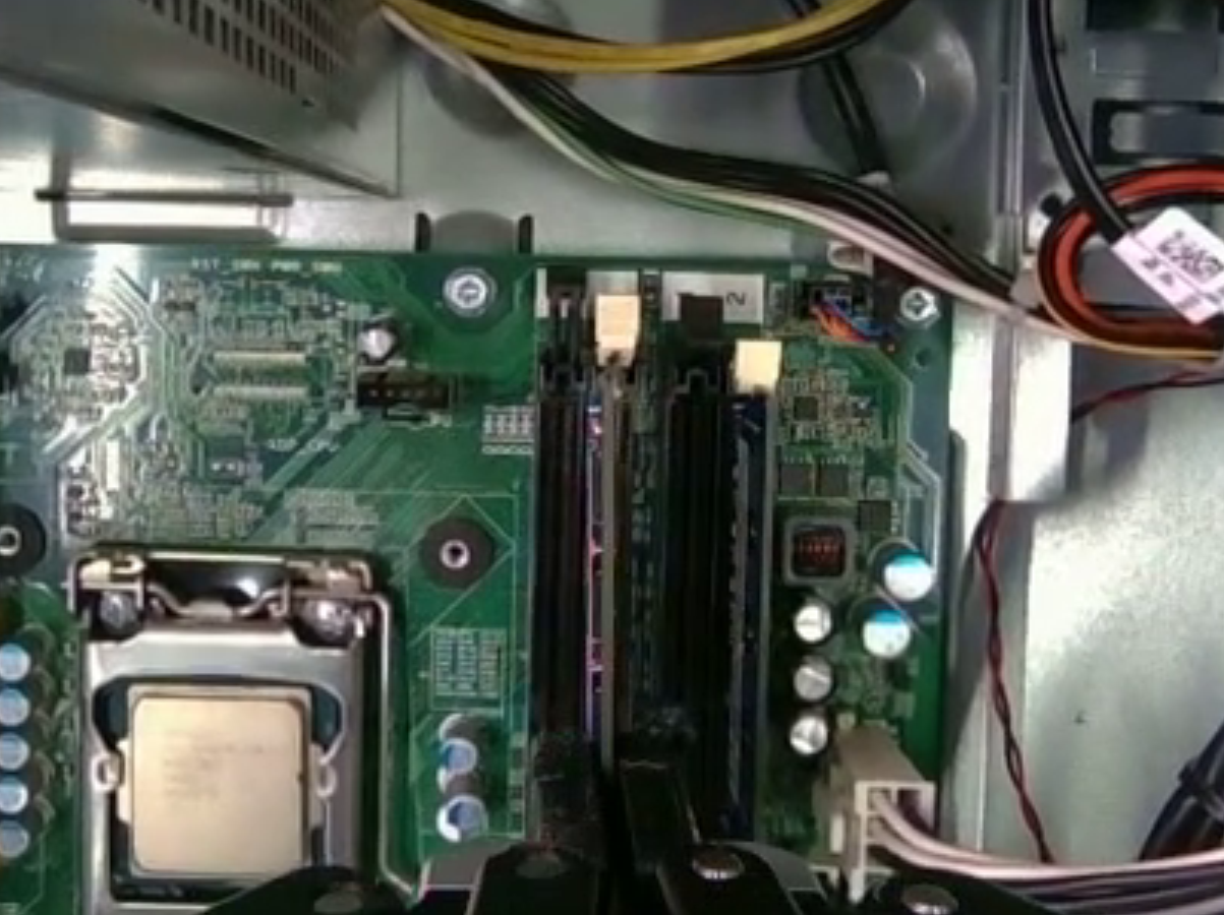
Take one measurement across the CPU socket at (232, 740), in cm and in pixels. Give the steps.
True size ≈ 4.7 cm
Edge pixels: (84, 747), (371, 735)
Apparent size = √((371 − 84)² + (747 − 735)²) = 287 px
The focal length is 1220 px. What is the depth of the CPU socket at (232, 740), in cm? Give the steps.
Distance = focal length × true size ÷ apparent size = 1220 × 4.7 ÷ 287 = 20.0 cm
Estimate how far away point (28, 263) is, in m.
0.200
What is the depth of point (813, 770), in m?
0.190
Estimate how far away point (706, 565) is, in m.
0.187
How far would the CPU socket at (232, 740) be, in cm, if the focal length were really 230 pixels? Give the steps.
Distance = focal length × true size ÷ apparent size = 230 × 4.7 ÷ 287 = 3.8 cm
